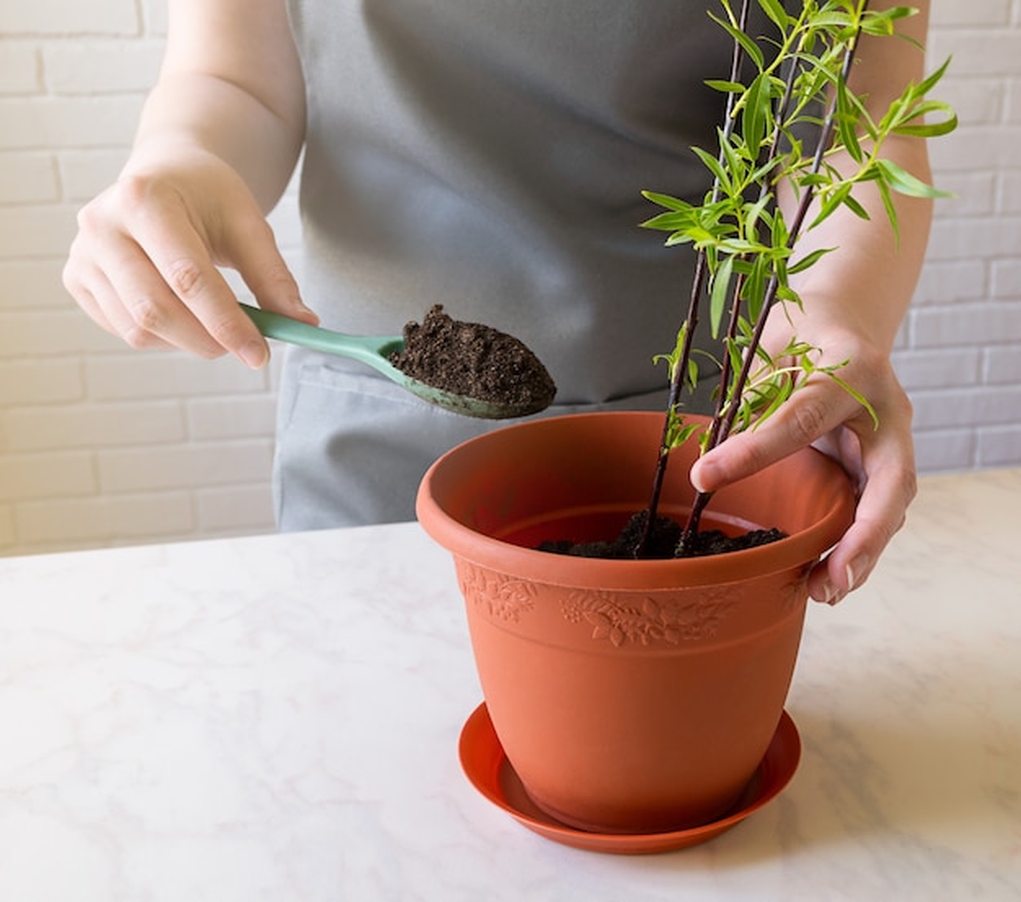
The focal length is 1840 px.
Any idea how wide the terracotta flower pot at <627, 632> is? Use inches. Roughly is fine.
Something like 9 in.
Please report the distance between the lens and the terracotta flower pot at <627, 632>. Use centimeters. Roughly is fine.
The terracotta flower pot at <627, 632> sits about 89 cm away.
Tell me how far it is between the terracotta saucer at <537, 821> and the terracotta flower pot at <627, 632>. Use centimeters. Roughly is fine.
That's roughly 13 cm.
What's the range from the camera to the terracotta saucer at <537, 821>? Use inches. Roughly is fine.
Depth: 37 in.
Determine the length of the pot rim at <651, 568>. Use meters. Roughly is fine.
0.20 m, roughly.
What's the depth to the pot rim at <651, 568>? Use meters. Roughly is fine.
It's about 0.86 m away.
